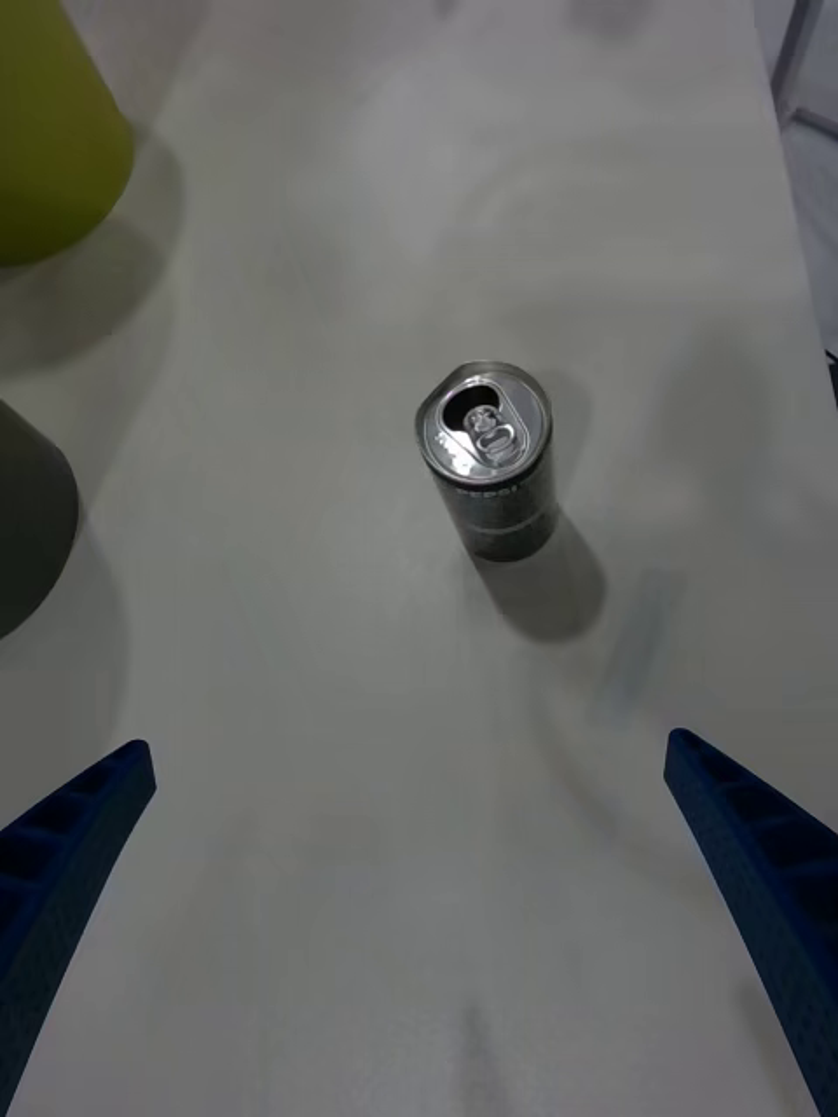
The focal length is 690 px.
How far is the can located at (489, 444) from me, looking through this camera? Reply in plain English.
The distance from the camera to the can located at (489, 444) is 26.2 centimetres.
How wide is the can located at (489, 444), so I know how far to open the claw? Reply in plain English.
The real-world width of the can located at (489, 444) is close to 4.7 centimetres.
